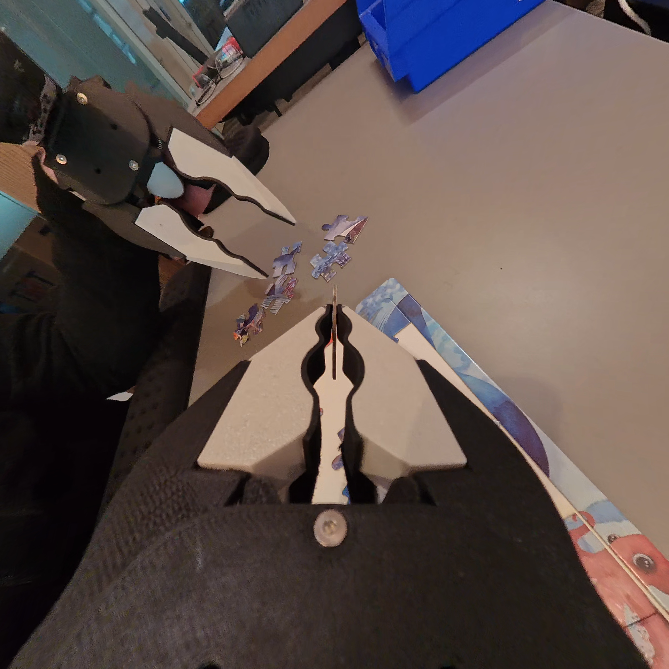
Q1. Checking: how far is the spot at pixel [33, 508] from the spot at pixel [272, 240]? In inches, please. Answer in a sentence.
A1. A string stretched from the spot at pixel [33, 508] to the spot at pixel [272, 240] would measure 14.5 inches.

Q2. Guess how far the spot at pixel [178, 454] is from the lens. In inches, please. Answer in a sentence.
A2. The camera is separated from the spot at pixel [178, 454] by 2.6 inches.

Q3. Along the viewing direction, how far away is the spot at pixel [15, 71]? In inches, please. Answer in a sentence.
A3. In camera coordinates, the spot at pixel [15, 71] has a depth of 4.7 inches.

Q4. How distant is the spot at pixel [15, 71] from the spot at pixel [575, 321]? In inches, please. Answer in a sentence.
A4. The straight-line distance between the spot at pixel [575, 321] and the spot at pixel [15, 71] is 11.6 inches.

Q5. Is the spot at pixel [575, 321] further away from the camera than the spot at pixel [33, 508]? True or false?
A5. False.

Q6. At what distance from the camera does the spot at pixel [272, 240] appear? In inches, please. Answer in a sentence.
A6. Relative to the camera, the spot at pixel [272, 240] sits at a depth of 15.1 inches.

